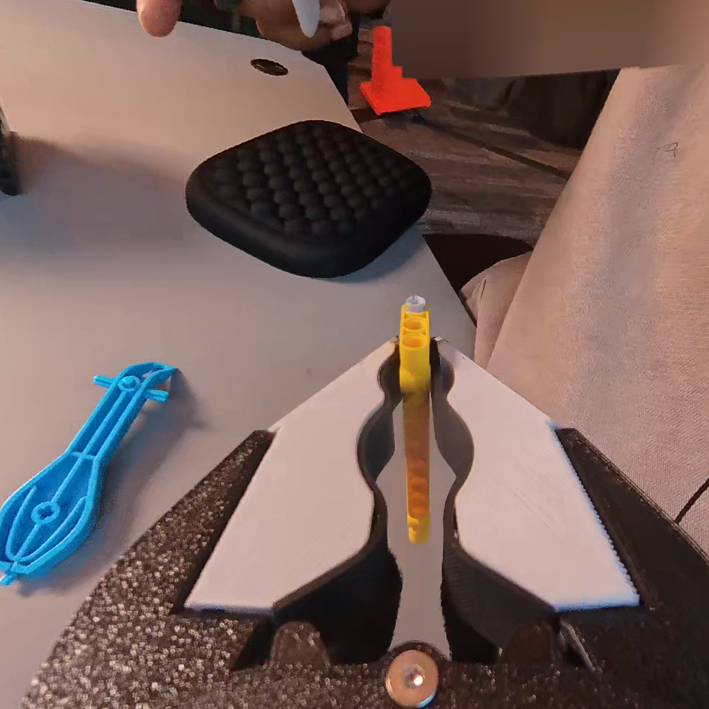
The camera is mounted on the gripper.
Is pixel (498, 118) nearer than 5 m to the camera or not?
a. Yes b. No

a. Yes

Estimate the distance from the camera to pixel (520, 113).
a. 0.175 m b. 0.684 m c. 0.346 m d. 0.088 m

c. 0.346 m

Where along the depth axis is pixel (638, 230), counting from the camera?
a. 0.718 m b. 0.076 m c. 0.339 m d. 0.160 m

d. 0.160 m

Camera distance of pixel (460, 108)?
a. 4.299 m b. 6.965 m c. 11.285 m d. 2.653 m

d. 2.653 m

In this picture, how far from the camera is pixel (568, 294)?
a. 0.114 m b. 0.066 m c. 0.196 m

c. 0.196 m

What's nearer the camera in this picture, pixel (307, 418) or pixel (1, 435)?
a. pixel (1, 435) b. pixel (307, 418)

b. pixel (307, 418)

